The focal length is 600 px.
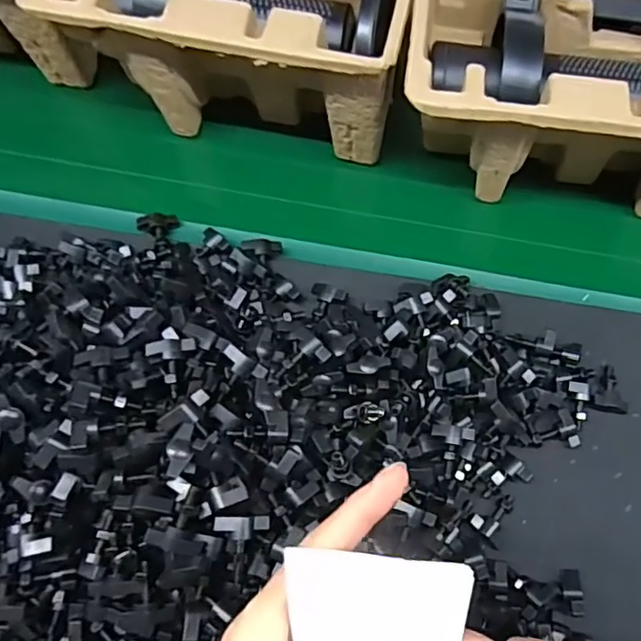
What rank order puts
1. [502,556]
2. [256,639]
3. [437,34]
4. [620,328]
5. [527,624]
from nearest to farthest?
[256,639] < [527,624] < [502,556] < [620,328] < [437,34]

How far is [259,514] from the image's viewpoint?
306 mm

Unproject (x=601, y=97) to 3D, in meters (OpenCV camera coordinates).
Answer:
(0.170, -0.132, 0.344)

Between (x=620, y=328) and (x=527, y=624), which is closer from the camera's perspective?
(x=527, y=624)

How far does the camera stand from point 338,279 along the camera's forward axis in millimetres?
422

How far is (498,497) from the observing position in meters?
0.34

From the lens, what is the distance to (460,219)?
1.608 feet

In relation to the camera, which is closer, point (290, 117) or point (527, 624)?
point (527, 624)

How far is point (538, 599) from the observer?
30.7cm

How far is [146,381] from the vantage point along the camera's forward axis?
1.080 feet

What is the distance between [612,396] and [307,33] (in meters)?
0.29

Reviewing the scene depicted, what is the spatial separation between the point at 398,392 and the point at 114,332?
159mm

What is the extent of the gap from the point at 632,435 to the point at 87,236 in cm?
38.5

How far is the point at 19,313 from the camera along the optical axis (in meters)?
0.37

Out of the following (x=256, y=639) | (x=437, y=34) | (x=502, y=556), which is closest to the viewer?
(x=256, y=639)

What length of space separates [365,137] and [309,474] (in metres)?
0.24

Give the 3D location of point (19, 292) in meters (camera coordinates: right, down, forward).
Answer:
(-0.174, -0.014, 0.400)

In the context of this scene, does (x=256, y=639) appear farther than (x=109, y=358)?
No

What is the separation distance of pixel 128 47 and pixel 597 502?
0.41 metres

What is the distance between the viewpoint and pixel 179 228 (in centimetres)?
45.0

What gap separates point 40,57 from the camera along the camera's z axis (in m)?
0.50

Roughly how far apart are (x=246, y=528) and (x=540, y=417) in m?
0.19

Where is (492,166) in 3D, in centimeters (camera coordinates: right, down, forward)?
(12.2, -10.5, 40.7)
